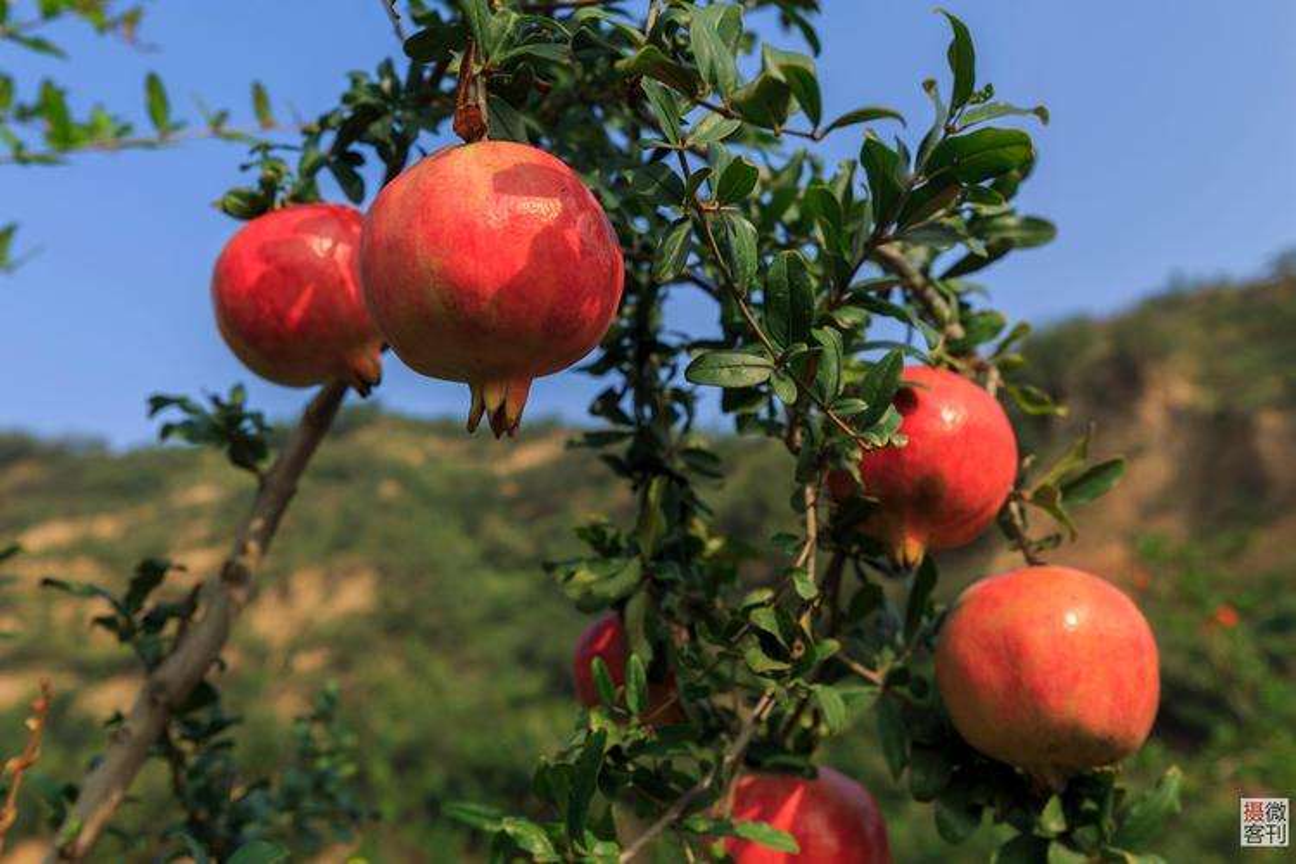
<question>distance camera the green leaf located at (982, 154)
[inches]</question>
<answer>22.4</answer>
<question>what depth is the ripe pomegranate located at (491, 270) at
[inches]</question>
<answer>19.0</answer>
<question>camera to point (482, 296) longer than camera to point (961, 482)? Return a boolean.</question>
<answer>false</answer>
<question>In this picture, how far from the camera is point (394, 92), in inches?</question>
<answer>28.2</answer>
<question>Distance of point (310, 230) from the lens, in inches?</question>
<answer>26.8</answer>
